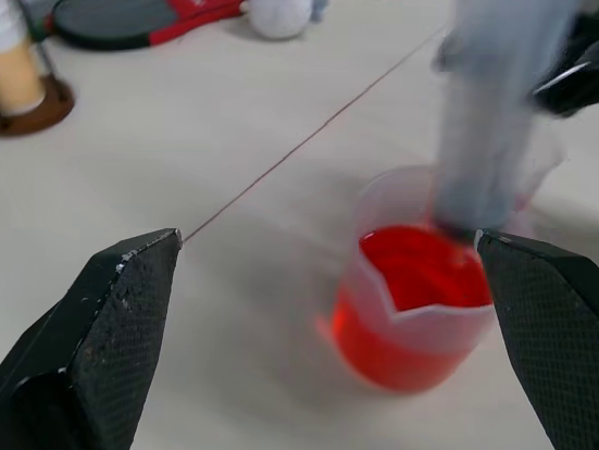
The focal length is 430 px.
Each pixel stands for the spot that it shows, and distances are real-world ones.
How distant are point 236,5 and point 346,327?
0.505m

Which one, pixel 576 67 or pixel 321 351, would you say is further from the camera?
pixel 321 351

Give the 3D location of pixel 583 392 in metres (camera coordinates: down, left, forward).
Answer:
(0.026, -0.044, 0.068)

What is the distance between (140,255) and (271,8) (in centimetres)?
51.2

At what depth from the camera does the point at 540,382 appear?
7.9cm

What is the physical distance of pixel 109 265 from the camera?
72 mm

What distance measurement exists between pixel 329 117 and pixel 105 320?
403 millimetres

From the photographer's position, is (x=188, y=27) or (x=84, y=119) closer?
(x=84, y=119)

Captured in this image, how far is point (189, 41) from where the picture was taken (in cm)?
53.7

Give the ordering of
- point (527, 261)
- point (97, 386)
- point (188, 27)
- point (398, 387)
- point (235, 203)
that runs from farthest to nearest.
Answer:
point (188, 27) → point (235, 203) → point (398, 387) → point (527, 261) → point (97, 386)

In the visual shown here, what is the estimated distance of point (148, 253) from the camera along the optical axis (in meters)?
0.082

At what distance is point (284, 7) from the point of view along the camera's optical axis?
0.511 metres

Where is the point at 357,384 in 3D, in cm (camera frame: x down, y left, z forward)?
(9.6, -3.5, 26.2)

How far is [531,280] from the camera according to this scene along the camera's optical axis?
0.082 metres

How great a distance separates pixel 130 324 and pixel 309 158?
1.109 ft

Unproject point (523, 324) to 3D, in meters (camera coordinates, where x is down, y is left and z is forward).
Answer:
(0.019, -0.044, 0.085)

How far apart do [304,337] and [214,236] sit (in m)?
0.108

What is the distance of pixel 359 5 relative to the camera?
2.064 ft

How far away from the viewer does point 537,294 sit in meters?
0.080

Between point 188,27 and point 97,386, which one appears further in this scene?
point 188,27

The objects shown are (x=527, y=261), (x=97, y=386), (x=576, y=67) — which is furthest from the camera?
(x=576, y=67)

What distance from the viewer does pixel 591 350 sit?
0.066 metres

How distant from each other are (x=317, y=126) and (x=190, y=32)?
0.255m
